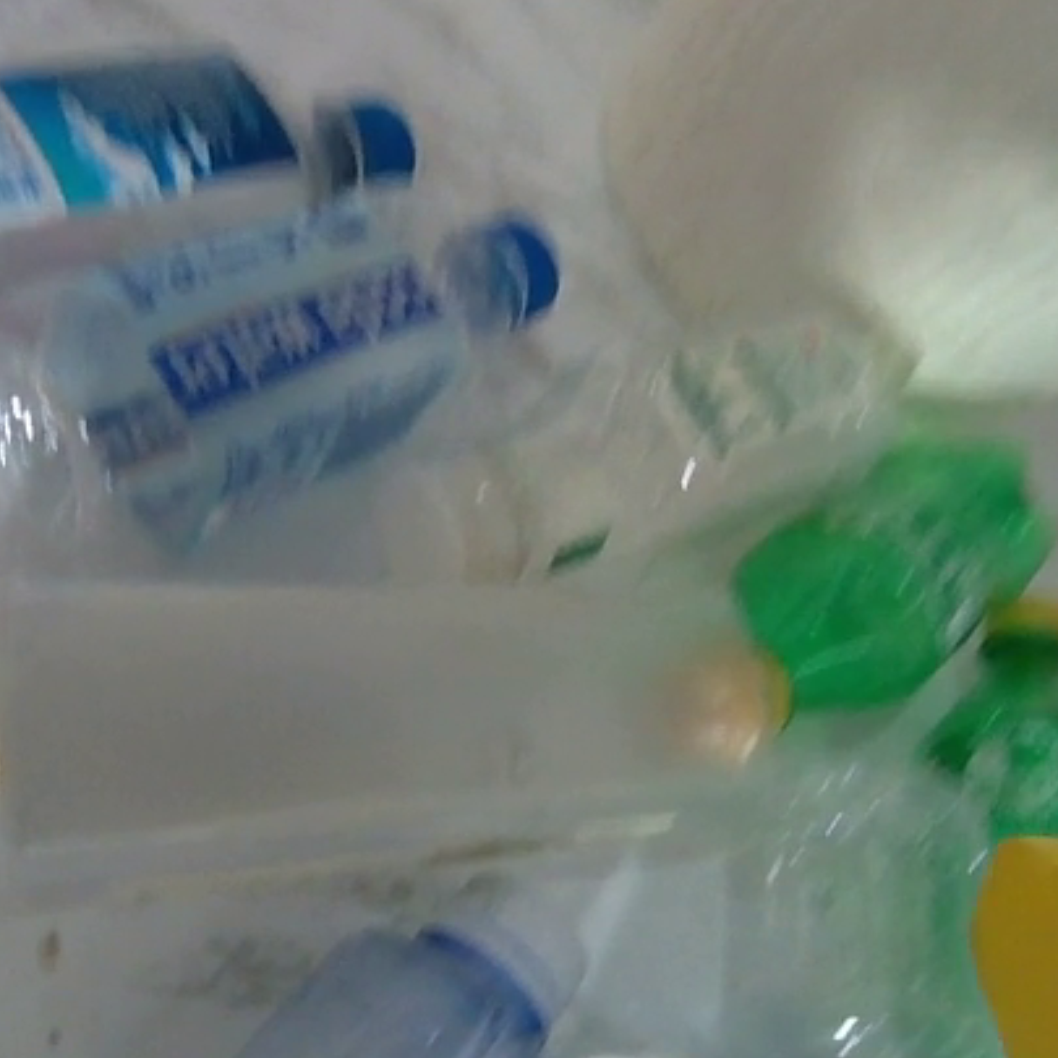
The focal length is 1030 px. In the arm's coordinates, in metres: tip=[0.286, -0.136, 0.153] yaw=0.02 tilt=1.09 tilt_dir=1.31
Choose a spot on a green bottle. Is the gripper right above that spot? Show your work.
Green bottle: at (863, 591)
Going straight down, the gripper lands at: (136, 1010)
Offset right in the picture ≈ 0.164 m
Offset up in the picture ≈ 0.111 m
Picture right, in the arm's axes = (cos(yaw), sin(yaw)) = (cos(0.02), sin(0.02)) = (1.000, 0.020)
Picture up, in the arm's axes = (-sin(yaw), cos(yaw)) = (-0.020, 1.000)
Move = offset right × picture right + offset up × picture up = 0.164 × (1.000, 0.020) + 0.111 × (-0.020, 1.000) = (0.162, 0.114) m
New position = tip + move = (0.286, -0.136) + (0.162, 0.114) = (0.448, -0.022) m
Distance to move = √(0.162² + 0.114²) = 0.198 m
Lined up (within 0.02 m)? 0.198 ≥ 0.02, so no
